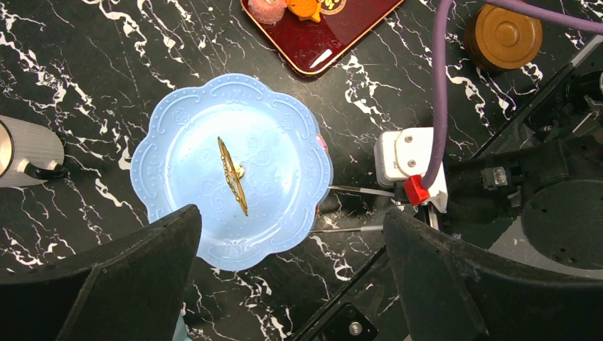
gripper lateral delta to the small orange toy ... Right: 0.024 metres.
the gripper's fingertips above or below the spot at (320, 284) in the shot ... Above.
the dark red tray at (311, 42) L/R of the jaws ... Right.
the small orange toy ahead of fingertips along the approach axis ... 0.387 metres.
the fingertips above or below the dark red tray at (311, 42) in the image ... Below.
